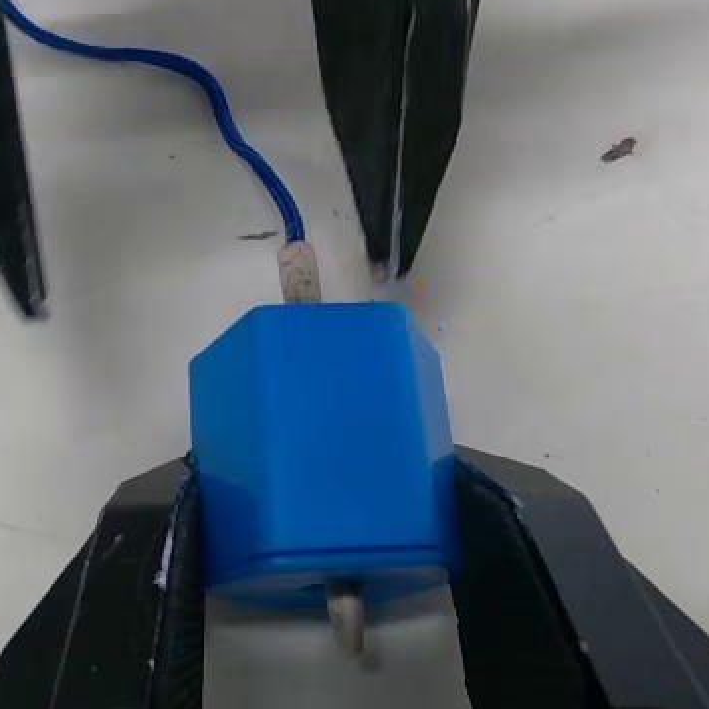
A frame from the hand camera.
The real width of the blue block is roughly 30 millimetres.
